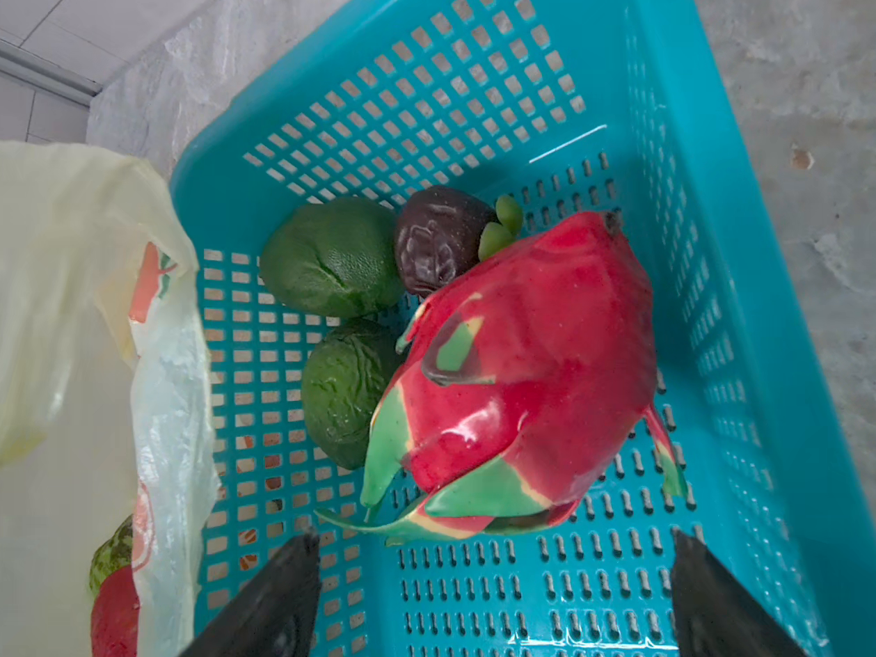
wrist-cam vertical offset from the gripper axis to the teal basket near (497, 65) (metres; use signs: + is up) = +0.07
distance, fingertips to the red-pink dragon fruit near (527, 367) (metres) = 0.05
